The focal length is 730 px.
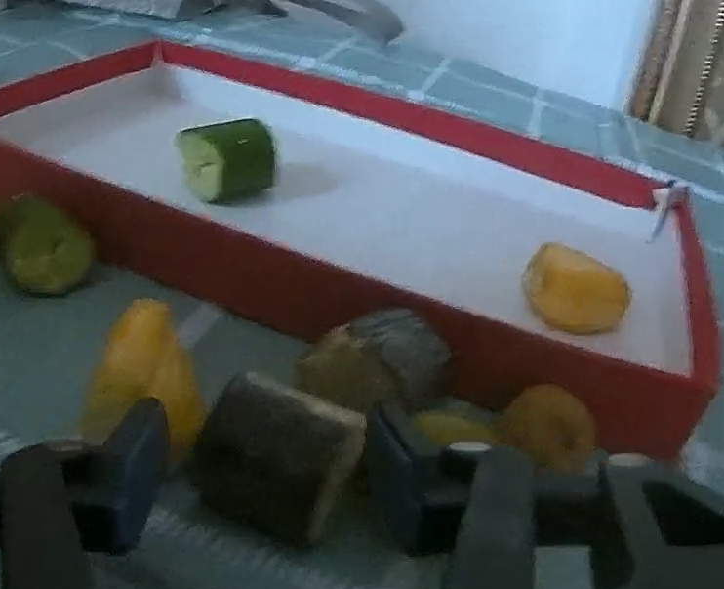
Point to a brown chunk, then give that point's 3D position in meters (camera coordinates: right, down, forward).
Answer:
[280, 466], at (-0.018, 0.039, 0.162)

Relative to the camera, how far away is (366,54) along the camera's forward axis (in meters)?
0.61

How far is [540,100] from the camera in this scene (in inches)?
24.38

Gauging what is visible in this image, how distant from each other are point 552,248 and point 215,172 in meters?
0.14

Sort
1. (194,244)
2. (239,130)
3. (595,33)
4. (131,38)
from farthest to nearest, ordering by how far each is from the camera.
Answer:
(595,33)
(131,38)
(239,130)
(194,244)

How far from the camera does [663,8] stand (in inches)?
25.72

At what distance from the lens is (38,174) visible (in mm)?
248

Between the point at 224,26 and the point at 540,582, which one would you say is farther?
the point at 224,26

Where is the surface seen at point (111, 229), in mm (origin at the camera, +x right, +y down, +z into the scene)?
(-89, -23, 249)

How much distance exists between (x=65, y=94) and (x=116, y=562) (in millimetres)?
269

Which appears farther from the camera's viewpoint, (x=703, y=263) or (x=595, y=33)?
(x=595, y=33)

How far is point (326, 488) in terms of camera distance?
6.36 inches

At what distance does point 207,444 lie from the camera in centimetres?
16.6

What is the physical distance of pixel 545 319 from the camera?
286 millimetres

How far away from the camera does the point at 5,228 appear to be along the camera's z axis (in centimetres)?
22.6

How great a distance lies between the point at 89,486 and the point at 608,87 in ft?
2.71

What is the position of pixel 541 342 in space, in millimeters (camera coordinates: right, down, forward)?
(54, 15, 214)

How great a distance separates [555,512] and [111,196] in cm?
19.7
